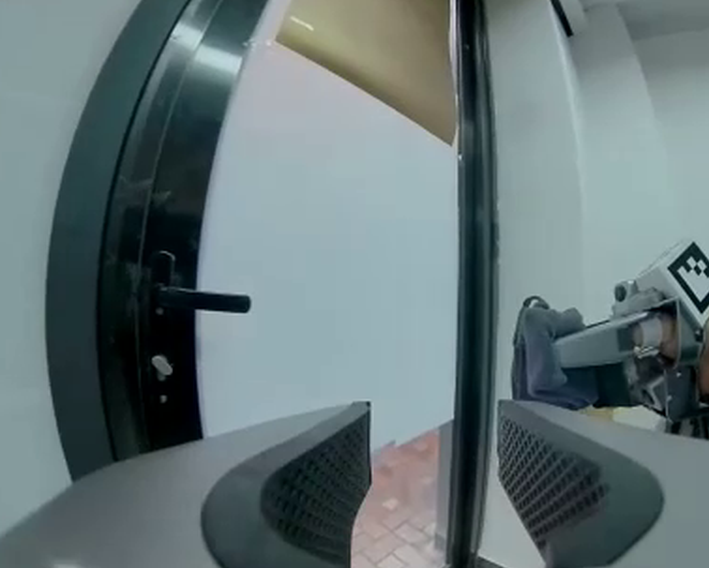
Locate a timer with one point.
timer not visible

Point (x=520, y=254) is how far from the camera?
76.4 centimetres

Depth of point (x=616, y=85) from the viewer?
80.4 centimetres

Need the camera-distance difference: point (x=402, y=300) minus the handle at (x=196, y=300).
30.2 centimetres

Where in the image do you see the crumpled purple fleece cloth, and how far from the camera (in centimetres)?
not in view

